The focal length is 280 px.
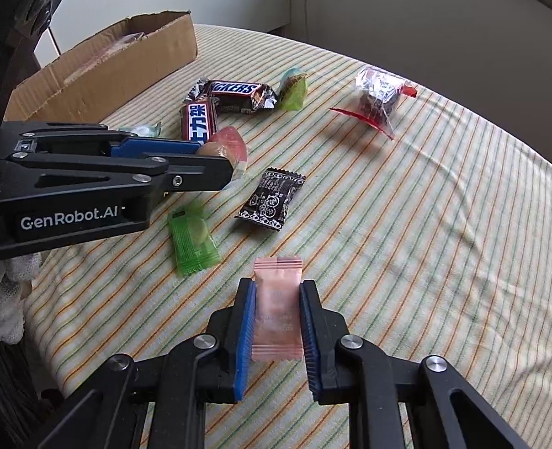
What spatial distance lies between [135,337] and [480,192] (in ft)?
0.840

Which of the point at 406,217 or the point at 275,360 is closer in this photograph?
the point at 275,360

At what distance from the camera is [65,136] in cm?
11.2

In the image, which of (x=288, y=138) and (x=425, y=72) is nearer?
(x=288, y=138)

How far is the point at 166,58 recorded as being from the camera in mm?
262

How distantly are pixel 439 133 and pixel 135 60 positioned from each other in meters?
0.306

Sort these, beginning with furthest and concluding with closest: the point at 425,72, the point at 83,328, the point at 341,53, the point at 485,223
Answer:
the point at 341,53, the point at 425,72, the point at 485,223, the point at 83,328

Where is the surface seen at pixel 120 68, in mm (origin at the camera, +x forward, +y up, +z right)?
(220, 156, -157)

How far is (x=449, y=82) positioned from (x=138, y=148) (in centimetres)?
67.2

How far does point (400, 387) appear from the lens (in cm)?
6.2

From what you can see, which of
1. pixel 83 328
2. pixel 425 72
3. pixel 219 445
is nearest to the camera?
pixel 219 445

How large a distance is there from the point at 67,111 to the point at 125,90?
0.072 m

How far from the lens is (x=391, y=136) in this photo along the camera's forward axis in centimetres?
20.7

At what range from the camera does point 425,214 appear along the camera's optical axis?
16.8 cm

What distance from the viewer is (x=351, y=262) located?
0.154m

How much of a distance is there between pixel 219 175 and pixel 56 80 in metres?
0.357

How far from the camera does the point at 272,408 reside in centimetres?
11.3

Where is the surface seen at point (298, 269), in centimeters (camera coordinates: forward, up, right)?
(12.7, -2.0, 1.0)

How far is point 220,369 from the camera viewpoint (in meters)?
0.070

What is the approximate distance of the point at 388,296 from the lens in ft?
0.462

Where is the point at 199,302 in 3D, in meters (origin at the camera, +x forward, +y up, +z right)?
(0.144, -0.042, -0.041)

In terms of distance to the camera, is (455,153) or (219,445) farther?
(455,153)

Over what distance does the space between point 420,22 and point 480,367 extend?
662mm
